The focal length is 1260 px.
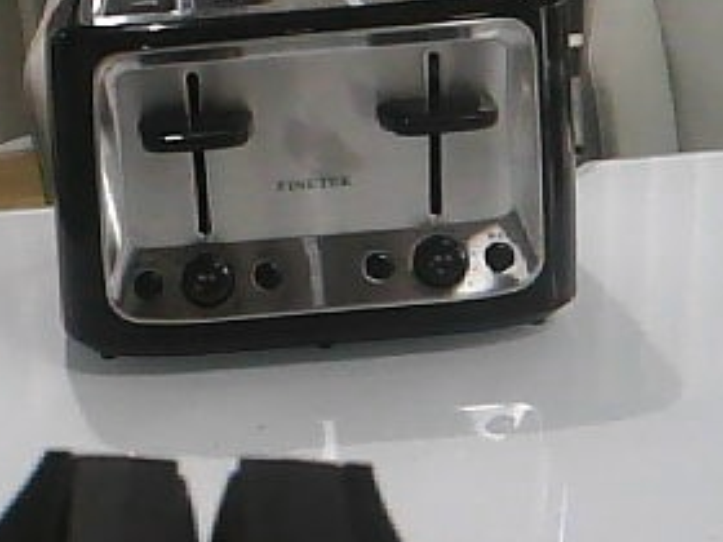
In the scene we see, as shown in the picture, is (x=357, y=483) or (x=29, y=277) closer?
(x=357, y=483)

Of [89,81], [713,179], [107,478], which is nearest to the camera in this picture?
[107,478]

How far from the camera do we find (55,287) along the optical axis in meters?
0.764

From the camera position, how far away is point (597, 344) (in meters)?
0.658

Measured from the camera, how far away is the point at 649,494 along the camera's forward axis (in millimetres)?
518

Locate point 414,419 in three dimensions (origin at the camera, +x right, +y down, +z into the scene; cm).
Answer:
(2.4, 6.8, 58.4)

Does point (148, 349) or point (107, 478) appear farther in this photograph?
point (148, 349)

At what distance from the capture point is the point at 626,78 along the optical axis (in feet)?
4.289

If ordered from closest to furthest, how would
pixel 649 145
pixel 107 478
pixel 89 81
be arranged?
pixel 107 478 < pixel 89 81 < pixel 649 145

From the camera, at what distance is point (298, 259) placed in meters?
0.634

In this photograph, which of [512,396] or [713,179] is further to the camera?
[713,179]

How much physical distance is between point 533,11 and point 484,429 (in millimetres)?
197

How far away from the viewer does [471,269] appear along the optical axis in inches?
25.28

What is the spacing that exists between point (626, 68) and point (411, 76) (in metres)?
0.747

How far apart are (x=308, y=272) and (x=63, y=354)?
0.144 m

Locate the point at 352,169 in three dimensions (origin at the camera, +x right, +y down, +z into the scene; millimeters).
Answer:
(-5, -50, 625)

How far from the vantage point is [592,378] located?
61.9 centimetres

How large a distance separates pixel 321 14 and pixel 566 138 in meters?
0.136

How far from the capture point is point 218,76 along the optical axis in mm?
599

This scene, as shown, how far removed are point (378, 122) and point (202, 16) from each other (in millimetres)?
99

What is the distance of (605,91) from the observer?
1.291 meters

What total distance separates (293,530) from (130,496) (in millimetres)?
15

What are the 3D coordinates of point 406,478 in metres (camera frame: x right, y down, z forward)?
(0.018, 0.087, 0.534)
